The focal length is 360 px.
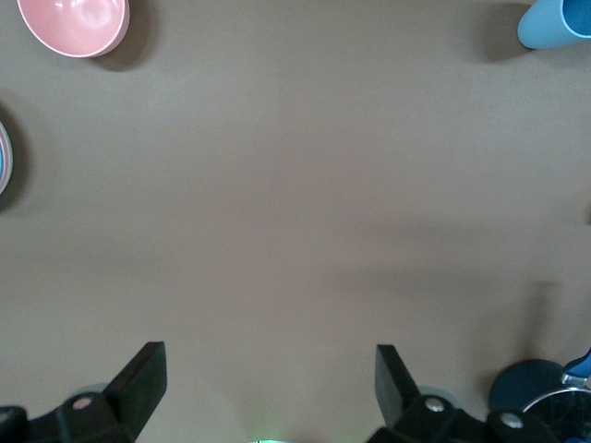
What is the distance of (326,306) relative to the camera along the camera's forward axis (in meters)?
0.60

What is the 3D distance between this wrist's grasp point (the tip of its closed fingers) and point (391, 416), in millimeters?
61

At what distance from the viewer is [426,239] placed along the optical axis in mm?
576

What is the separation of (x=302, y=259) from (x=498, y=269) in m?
0.33

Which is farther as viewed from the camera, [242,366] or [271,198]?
[242,366]

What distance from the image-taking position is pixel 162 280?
594mm

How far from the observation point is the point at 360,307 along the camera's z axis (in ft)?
1.98

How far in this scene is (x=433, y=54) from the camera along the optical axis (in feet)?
1.68

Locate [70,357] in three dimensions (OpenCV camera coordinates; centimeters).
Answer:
(-40.5, 24.0, 63.0)

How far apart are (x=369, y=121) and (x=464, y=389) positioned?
0.51 metres

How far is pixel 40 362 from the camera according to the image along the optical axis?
0.63 meters

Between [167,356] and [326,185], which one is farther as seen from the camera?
[167,356]

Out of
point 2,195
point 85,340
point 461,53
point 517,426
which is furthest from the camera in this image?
point 85,340

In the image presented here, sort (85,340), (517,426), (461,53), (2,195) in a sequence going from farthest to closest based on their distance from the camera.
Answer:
(85,340), (2,195), (461,53), (517,426)

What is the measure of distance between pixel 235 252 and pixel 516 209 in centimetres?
45.6

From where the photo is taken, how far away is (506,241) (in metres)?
0.58

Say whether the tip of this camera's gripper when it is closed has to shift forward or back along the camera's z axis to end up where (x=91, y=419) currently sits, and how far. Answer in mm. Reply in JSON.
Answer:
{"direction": "back", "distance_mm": 66}

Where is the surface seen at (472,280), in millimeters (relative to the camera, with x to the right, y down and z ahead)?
(290, 95, 592)

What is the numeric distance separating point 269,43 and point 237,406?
614 millimetres

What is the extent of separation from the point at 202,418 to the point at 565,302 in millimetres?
673

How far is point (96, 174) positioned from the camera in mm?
555

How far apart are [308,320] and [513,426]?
20.92 inches

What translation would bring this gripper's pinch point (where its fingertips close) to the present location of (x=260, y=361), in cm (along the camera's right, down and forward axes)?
(-5.4, 18.5, 46.5)

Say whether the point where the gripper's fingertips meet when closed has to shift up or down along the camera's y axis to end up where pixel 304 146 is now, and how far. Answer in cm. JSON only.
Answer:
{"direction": "up", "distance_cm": 17.6}

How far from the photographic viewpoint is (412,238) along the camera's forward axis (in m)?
0.58

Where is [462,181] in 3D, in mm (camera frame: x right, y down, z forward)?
(256, -65, 555)

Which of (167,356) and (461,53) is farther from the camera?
(167,356)
